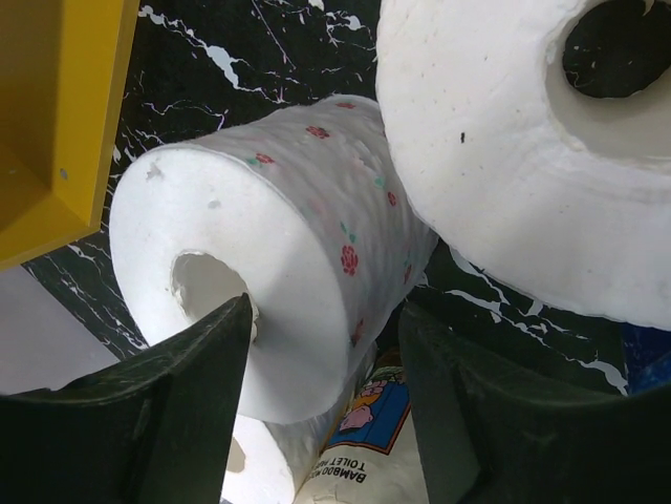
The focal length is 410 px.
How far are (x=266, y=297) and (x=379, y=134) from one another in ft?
0.279

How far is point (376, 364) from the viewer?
258 mm

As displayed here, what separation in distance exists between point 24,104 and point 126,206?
0.902ft

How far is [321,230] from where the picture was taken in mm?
114

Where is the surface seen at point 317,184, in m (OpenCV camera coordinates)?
(-0.003, -0.021, 0.124)

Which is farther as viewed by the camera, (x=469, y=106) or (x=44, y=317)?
(x=44, y=317)

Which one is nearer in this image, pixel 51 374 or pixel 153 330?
pixel 153 330

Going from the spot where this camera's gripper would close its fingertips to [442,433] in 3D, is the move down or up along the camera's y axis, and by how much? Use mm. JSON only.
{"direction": "down", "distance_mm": 19}

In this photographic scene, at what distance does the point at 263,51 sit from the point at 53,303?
0.437m

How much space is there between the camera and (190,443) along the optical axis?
0.270 ft

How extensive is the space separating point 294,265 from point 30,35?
0.309 m

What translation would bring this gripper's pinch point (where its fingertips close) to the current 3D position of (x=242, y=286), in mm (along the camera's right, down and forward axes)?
(-31, -7, 9)

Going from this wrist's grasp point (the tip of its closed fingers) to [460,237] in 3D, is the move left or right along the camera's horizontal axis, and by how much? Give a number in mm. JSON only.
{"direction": "right", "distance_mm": 35}

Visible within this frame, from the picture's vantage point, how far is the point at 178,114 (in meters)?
0.268

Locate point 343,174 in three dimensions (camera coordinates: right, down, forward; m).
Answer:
(0.005, -0.026, 0.136)

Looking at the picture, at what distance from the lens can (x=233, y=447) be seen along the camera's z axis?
0.711ft

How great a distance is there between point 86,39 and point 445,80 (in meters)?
0.276

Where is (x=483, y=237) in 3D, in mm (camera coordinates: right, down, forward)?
(38, -4, 100)

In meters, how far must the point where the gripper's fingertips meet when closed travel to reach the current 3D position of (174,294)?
0.057

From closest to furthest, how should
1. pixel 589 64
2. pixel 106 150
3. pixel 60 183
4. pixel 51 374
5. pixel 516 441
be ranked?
pixel 516 441 < pixel 589 64 < pixel 106 150 < pixel 60 183 < pixel 51 374

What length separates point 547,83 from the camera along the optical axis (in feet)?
0.269

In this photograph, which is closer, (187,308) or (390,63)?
(390,63)

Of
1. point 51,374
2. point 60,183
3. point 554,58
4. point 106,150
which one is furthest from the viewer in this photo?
point 51,374

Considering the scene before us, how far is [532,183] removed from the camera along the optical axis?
90 mm

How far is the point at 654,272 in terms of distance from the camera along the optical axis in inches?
3.35

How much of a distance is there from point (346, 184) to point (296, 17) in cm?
11.8

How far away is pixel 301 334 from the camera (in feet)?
0.422
